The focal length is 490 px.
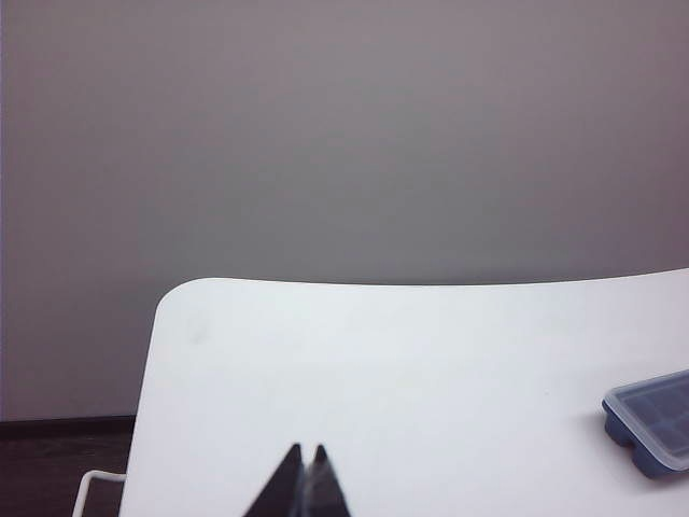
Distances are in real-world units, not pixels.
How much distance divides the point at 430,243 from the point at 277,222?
10.05 inches

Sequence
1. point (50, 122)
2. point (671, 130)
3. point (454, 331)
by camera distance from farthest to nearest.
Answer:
point (671, 130), point (50, 122), point (454, 331)

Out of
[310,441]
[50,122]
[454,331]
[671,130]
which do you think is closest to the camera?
[310,441]

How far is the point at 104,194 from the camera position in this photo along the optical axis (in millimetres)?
667

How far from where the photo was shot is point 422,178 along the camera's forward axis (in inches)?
29.00

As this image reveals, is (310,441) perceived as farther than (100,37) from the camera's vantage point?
No

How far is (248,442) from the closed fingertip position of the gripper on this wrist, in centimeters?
25.8

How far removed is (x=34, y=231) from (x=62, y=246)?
1.57 inches

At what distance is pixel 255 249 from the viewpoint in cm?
76.3

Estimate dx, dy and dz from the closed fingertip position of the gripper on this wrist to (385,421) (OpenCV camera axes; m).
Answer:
(0.033, 0.080, 0.263)

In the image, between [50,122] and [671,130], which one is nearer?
[50,122]

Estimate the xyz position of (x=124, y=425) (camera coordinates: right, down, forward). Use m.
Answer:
(-0.462, 0.335, 0.990)

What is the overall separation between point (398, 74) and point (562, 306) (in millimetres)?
355

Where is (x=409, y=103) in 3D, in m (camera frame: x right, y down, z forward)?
(0.076, -0.212, 0.666)

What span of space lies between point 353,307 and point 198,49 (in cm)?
36.3

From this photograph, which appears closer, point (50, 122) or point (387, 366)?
point (387, 366)

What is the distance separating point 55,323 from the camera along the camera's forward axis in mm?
793

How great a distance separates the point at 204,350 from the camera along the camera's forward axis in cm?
39.1

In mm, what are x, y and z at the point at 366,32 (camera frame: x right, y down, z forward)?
(16, -278, 601)

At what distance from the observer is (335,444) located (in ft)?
1.11

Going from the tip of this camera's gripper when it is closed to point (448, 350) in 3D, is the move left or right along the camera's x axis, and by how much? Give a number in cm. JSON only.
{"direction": "right", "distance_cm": 9.2}

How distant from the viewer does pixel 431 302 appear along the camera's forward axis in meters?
0.48

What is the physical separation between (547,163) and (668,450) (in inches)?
20.13

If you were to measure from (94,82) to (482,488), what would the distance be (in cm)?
58.8

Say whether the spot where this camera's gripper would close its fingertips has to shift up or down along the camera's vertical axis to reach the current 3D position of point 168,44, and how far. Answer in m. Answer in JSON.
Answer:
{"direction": "up", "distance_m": 0.286}

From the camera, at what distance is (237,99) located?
619 mm

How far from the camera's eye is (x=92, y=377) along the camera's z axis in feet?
2.93
